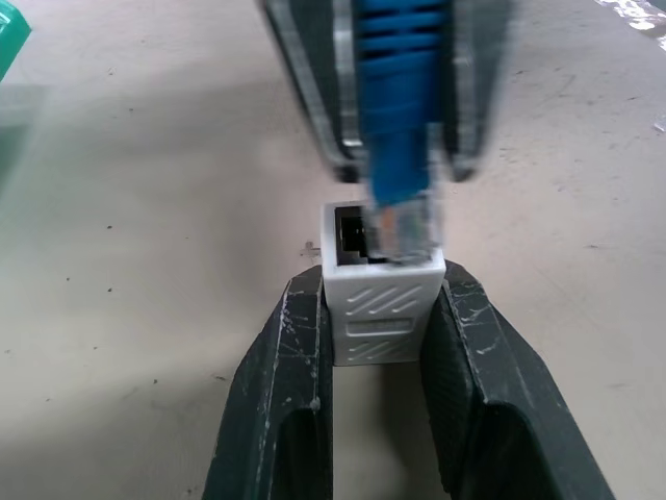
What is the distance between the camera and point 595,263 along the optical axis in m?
0.104

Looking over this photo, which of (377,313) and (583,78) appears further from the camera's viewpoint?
(583,78)

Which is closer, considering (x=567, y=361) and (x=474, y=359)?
(x=474, y=359)

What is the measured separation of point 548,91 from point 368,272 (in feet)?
0.412

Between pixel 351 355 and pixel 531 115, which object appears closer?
pixel 351 355

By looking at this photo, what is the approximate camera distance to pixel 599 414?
83 mm

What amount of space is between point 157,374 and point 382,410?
5.0cm

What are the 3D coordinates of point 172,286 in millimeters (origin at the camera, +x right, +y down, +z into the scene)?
(-41, 9, 104)

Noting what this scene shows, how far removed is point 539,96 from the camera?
14.8 cm

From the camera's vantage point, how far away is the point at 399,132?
6.1 cm

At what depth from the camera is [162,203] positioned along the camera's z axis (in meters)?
0.121

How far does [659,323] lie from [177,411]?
0.110 metres

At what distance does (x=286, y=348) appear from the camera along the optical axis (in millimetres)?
66

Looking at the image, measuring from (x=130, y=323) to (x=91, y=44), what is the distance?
0.155 metres

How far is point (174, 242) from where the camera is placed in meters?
0.112

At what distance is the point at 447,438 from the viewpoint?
0.225ft

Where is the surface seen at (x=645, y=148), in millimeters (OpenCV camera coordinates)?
(100, -33, 129)

